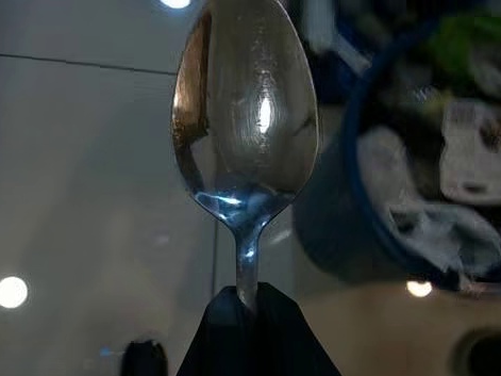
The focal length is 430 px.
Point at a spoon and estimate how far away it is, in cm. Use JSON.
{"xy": [246, 111], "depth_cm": 11.4}
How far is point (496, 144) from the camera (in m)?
0.454
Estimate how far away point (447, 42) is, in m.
0.443
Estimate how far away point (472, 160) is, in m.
0.448
